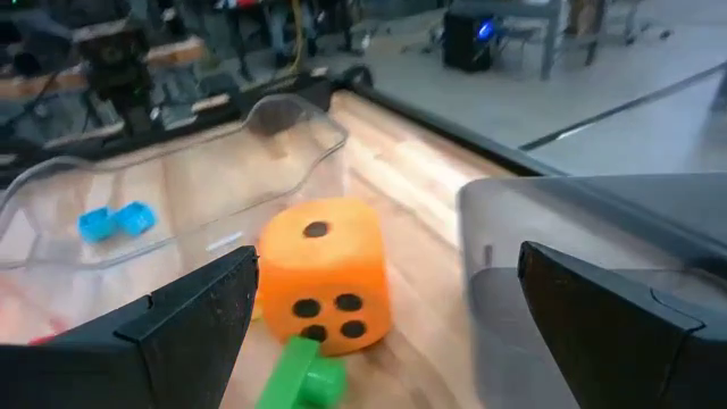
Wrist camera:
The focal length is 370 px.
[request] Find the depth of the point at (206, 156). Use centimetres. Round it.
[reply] 56
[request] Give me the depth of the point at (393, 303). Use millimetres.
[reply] 286
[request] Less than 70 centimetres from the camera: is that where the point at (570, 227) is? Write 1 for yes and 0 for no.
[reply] 1
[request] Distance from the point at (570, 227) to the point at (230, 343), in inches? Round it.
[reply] 10
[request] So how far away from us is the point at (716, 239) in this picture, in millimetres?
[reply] 253
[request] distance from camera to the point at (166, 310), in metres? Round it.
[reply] 0.07
